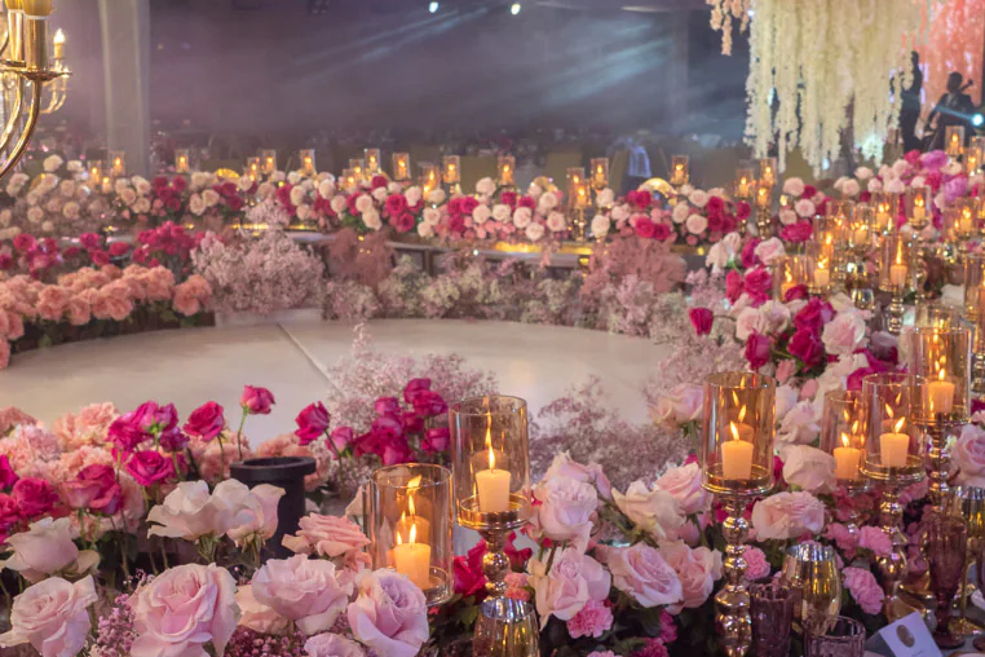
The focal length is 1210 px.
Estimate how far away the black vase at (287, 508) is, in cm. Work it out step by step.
Opposite edges: (273, 455), (273, 557)
Real size: about 17.6 cm
Size in pixels = 557 - 455 = 102 px
Distance from the camera = focal length * real size / size in pixels = 1210 * 17.6 / 102 = 208.8 cm
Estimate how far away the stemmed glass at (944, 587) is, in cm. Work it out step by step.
Opposite edges: (944, 510), (944, 648)
Real size: about 19.6 cm
Size in pixels = 648 - 510 = 138 px
Distance from the camera = focal length * real size / size in pixels = 1210 * 19.6 / 138 = 171.9 cm
